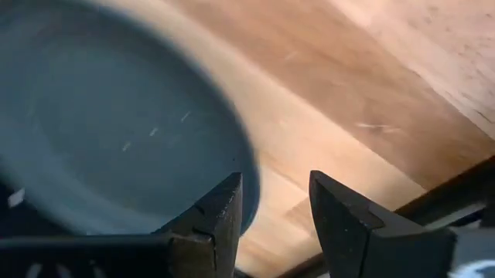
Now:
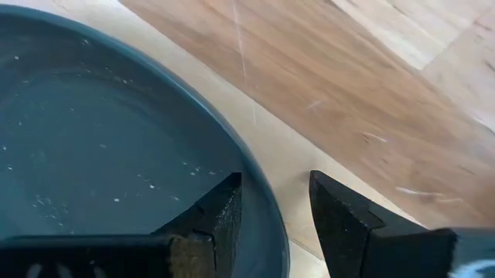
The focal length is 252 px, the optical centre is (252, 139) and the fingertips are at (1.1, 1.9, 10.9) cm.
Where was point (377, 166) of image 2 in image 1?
[339, 105]
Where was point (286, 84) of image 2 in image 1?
[266, 40]
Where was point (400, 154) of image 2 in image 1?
[355, 95]
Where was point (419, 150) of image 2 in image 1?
[368, 90]
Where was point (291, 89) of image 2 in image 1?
[270, 44]
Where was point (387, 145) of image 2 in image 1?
[345, 87]
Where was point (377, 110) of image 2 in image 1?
[335, 59]
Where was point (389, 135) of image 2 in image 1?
[345, 79]
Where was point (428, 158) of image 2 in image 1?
[375, 97]
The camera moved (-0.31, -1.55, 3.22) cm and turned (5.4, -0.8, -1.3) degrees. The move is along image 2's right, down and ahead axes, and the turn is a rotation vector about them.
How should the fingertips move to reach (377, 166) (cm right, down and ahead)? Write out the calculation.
Same point in image 1: (339, 105)
Lens distortion: small
With the camera's turn undone = (339, 105) rotated by (-5.4, 0.8, 1.3) degrees = (343, 131)
Disparity in y = 131 - 166 = -35 px
Pixels from centre = 131 - 139 = -8 px
Depth = (focal length * move down - pixels from centre * move ahead) / disparity = (252 * (-1.55) - (-8) * 3.22) / (-35) = (-390.6 - (-25.76)) / (-35) = -364.84 / (-35) = 10.4 cm
Right of the camera = (x - centre x) * depth / focal length = (377 - 252) * 10.4 / 252 = 5.2 cm
Down from the camera = (y - centre y) * depth / focal length = (166 - 139) * 10.4 / 252 = 1.1 cm
From the fingertips = (right, down, depth) - fingertips = (5.2, 1.1, 10.4) - (1.1, 1.9, 10.9) = (4.1, -0.8, -0.5) cm
Between the fingers? maybe
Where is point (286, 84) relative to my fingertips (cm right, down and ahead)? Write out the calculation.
Same point in image 1: (266, 40)
Lens distortion: small
With the camera's turn undone = (266, 40) rotated by (-5.4, 0.8, 1.3) degrees = (271, 67)
Disparity in y = 67 - 84 = -17 px
Pixels from centre = 67 - 139 = -72 px
Depth = (focal length * move down - pixels from centre * move ahead) / disparity = (252 * (-1.55) - (-72) * 3.22) / (-17) = (-390.6 - (-231.84)) / (-17) = -158.76 / (-17) = 9.3 cm
Right of the camera = (x - centre x) * depth / focal length = (286 - 252) * 9.3 / 252 = 1.3 cm
Down from the camera = (y - centre y) * depth / focal length = (84 - 139) * 9.3 / 252 = -2.0 cm
From the fingertips = (right, down, depth) - fingertips = (1.3, -2.0, 9.3) - (1.1, 1.9, 10.9) = (0.2, -3.9, -1.6) cm
Between the fingers? no
